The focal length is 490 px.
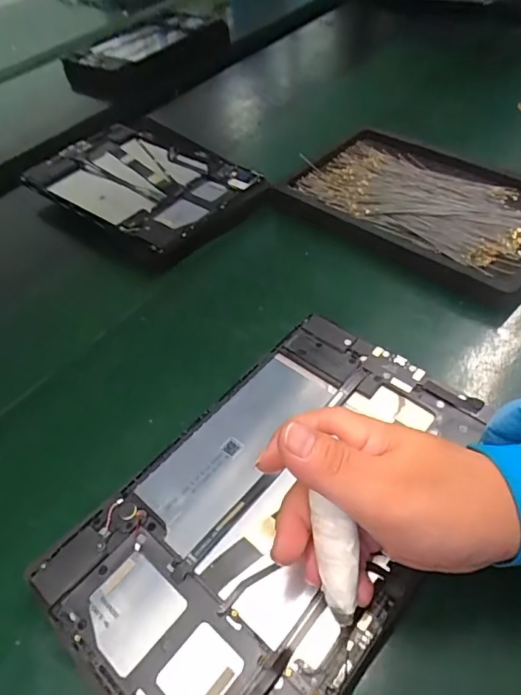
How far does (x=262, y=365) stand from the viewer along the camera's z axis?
33.2cm

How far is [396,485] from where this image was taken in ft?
0.633

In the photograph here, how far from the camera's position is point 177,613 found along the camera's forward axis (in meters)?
0.240

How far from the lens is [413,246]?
0.415 metres

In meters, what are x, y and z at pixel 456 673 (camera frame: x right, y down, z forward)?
(0.094, 0.157, 0.237)

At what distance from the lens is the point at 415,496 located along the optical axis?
0.628ft

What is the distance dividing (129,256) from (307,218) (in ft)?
0.570

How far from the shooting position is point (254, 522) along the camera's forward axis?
263 mm

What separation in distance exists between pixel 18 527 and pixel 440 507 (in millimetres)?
256

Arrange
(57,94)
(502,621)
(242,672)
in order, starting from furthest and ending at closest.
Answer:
(57,94) → (502,621) → (242,672)

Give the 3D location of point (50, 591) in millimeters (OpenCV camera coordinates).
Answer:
(-106, 124, 249)

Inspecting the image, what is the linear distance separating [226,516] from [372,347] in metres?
0.146

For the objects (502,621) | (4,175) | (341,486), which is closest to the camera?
(341,486)

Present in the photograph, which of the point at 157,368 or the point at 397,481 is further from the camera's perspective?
the point at 157,368

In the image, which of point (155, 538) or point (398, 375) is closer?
point (155, 538)

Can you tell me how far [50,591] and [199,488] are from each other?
0.090m

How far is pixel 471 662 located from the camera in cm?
23.9

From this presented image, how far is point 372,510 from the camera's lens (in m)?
0.192

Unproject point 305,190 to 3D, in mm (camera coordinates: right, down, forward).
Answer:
(45, -156, 491)

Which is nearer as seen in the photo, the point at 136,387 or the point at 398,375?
the point at 398,375

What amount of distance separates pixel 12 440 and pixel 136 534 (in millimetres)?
144

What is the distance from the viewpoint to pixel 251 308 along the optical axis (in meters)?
0.408

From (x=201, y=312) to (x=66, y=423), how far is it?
0.137 m
